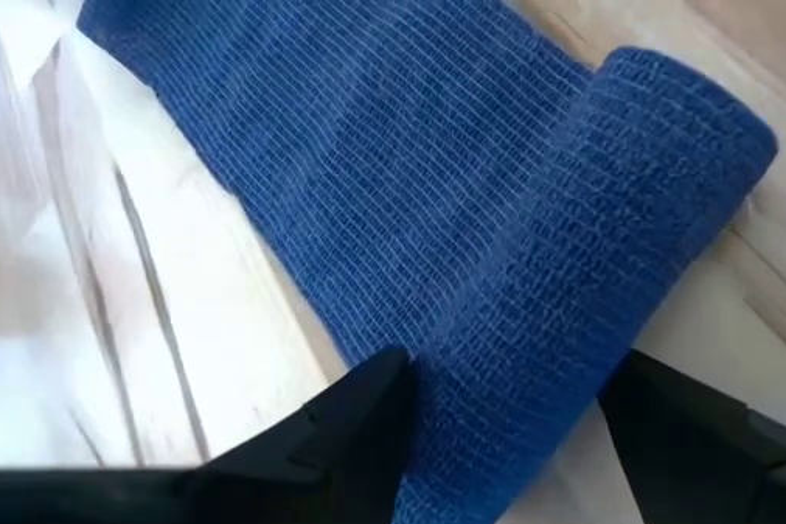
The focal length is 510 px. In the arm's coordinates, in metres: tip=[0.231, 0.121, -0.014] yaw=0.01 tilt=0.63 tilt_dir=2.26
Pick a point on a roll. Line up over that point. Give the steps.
Roll: pixel (595, 296)
Spot straight below the gripper: (515, 362)
Offset right in the picture ≈ 0.022 m
Offset up in the picture ≈ 0.012 m
Picture right, in the arm's axes = (cos(yaw), sin(yaw)) = (cos(0.01), sin(0.01)) = (1.000, 0.010)
Picture up, in the arm's axes = (-sin(yaw), cos(yaw)) = (-0.010, 1.000)
Move = offset right * picture right + offset up * picture up = 0.022 * (1.000, 0.010) + 0.012 * (-0.010, 1.000) = (0.022, 0.012) m
New position = tip + move = (0.231, 0.121) + (0.022, 0.012) = (0.253, 0.133) m
Length of the move = sqrt(0.022^2 + 0.012^2) = 0.025 m
Lined up before the move (within 0.02 m)? 0.025 >= 0.02, so no
